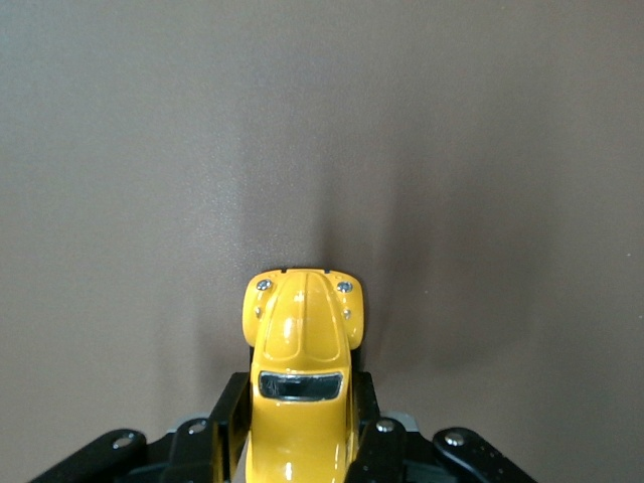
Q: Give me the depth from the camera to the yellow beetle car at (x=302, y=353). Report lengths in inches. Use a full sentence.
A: The estimated depth of the yellow beetle car at (x=302, y=353) from the camera is 5.6 inches.
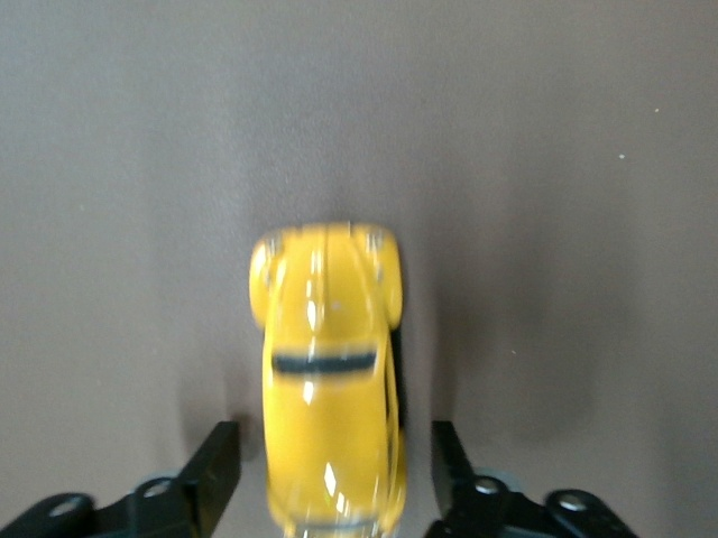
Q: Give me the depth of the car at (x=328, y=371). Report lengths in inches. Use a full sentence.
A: The estimated depth of the car at (x=328, y=371) from the camera is 4.9 inches.
